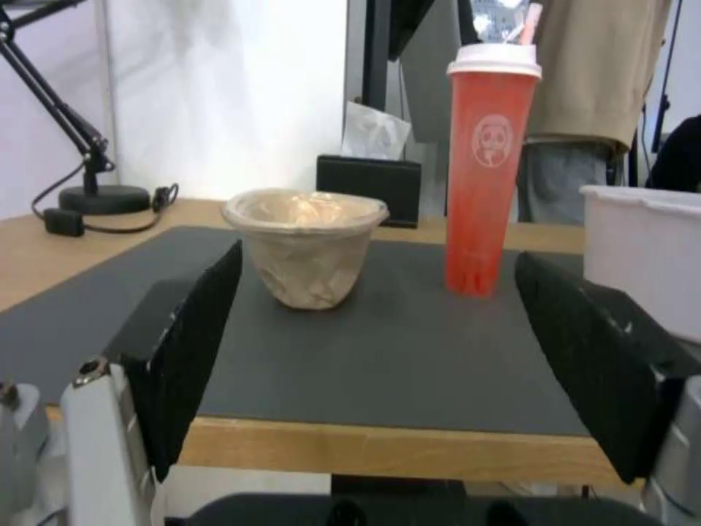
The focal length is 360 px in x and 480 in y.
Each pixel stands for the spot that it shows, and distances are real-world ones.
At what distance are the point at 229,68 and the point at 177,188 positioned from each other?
235mm

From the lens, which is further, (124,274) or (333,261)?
(124,274)

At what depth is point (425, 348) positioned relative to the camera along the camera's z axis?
282 mm

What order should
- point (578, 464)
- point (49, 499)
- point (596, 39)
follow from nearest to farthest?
point (49, 499) < point (578, 464) < point (596, 39)

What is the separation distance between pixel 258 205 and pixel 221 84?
528 millimetres

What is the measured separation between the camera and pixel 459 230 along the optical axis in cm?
36.9

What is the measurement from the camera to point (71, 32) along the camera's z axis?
76.1 cm

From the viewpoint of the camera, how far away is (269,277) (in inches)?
11.89

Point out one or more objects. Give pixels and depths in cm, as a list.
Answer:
- beige paper-pulp bowl (307, 245): 27.2 cm

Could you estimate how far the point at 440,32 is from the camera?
5.265 feet

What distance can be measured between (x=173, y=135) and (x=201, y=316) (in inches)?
33.33

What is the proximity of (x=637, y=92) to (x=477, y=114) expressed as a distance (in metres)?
1.021

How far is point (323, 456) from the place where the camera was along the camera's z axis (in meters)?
0.207

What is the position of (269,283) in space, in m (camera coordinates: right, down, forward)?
(-0.070, 0.012, 0.311)

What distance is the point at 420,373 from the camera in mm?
252

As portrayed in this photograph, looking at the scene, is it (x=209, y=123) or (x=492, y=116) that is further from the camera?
(x=209, y=123)

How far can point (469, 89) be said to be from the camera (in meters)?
0.336

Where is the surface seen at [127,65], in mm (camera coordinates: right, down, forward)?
(-506, -343, 798)
